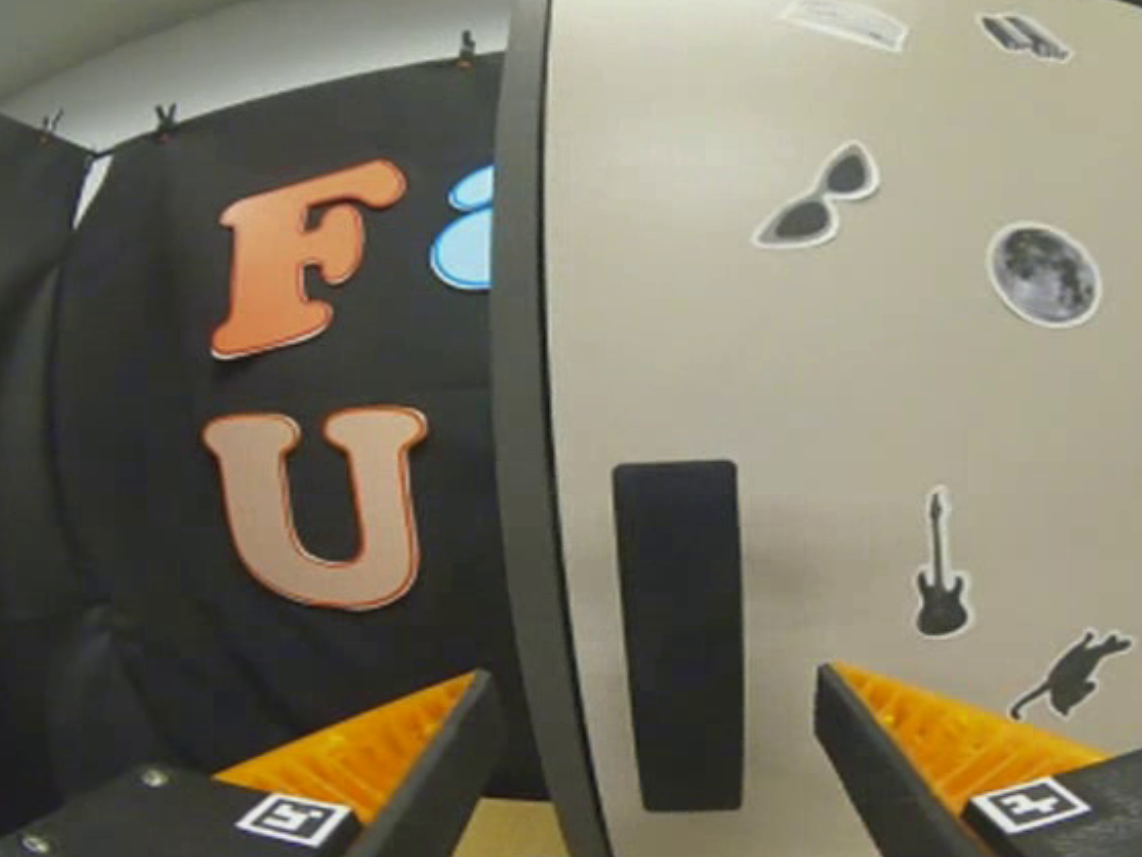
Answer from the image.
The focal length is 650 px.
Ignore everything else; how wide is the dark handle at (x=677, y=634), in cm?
Around 3.8 cm, I'd say.
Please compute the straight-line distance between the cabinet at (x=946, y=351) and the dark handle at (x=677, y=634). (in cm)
14.0 cm
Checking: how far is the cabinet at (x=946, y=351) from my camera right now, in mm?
Around 205 mm.
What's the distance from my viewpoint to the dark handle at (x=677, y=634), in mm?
198 mm.
